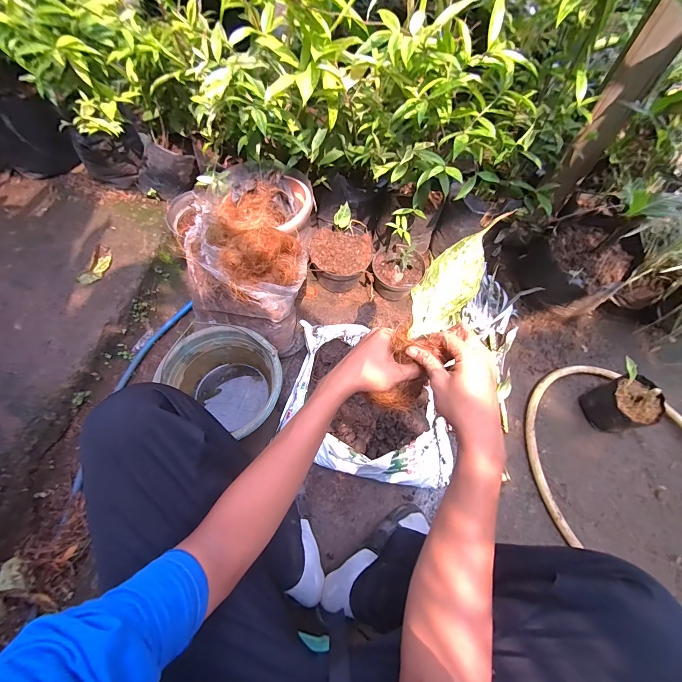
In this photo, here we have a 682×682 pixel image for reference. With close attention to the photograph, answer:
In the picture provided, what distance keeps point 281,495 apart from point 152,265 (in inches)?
32.32

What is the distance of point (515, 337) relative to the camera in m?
0.879

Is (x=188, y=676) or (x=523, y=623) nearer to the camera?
(x=523, y=623)

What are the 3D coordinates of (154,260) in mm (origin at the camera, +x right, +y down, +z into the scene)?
(-536, -232, 928)

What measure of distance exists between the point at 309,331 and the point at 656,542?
0.903 meters

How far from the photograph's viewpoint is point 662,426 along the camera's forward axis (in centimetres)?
80.3

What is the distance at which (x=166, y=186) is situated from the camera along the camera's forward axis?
0.996 m

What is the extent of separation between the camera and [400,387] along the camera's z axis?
1.421ft

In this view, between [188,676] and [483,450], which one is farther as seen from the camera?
[188,676]

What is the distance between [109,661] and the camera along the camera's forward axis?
0.211 meters

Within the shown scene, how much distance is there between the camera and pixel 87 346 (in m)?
0.810

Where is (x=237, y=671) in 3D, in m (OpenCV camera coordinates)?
(-0.122, 0.390, 0.381)

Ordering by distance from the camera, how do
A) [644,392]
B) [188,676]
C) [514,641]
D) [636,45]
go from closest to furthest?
[514,641], [188,676], [636,45], [644,392]

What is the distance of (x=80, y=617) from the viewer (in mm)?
228

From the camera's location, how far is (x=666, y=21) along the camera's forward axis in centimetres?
55.6

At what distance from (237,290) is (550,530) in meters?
0.829

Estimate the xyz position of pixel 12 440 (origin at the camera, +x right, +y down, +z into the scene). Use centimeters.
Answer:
(-70.7, 21.4, 69.5)

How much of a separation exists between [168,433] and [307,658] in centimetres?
33.2

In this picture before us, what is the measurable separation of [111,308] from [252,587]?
2.512 ft

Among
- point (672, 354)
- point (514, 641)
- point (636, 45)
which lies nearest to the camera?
point (514, 641)

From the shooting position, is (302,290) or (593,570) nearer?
(593,570)

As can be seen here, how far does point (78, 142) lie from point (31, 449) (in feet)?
2.723

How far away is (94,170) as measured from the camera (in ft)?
3.218
